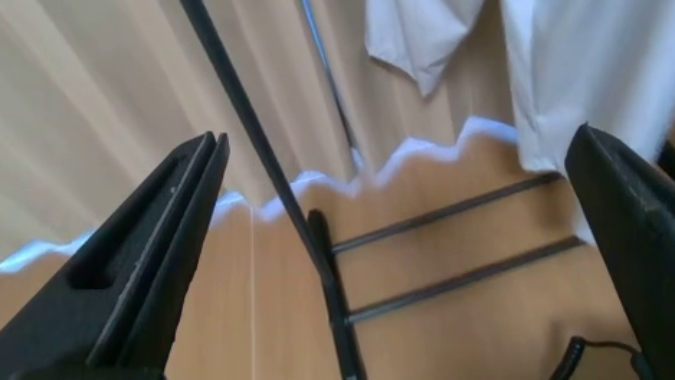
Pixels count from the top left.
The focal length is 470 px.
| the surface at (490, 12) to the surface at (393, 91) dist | 0.246 metres |
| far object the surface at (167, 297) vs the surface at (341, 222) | the surface at (341, 222) |
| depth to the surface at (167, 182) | 0.145 metres |
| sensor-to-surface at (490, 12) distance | 0.849 metres |
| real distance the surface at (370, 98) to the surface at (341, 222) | 0.279 metres |
